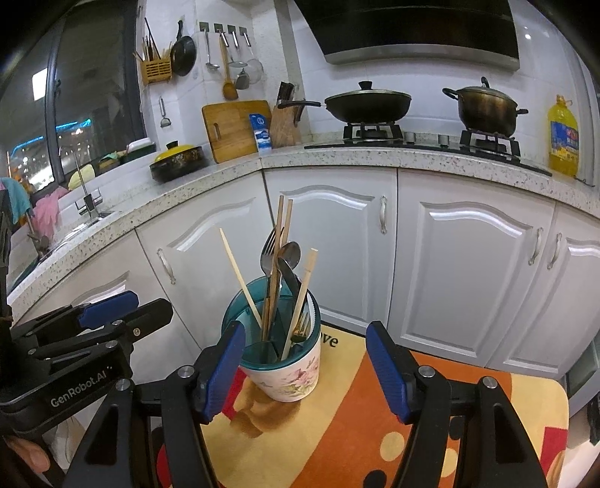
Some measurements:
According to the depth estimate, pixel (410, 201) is 53 centimetres from the camera.
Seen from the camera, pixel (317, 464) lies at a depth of 20 centimetres.
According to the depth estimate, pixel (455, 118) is 69 centimetres from the camera.
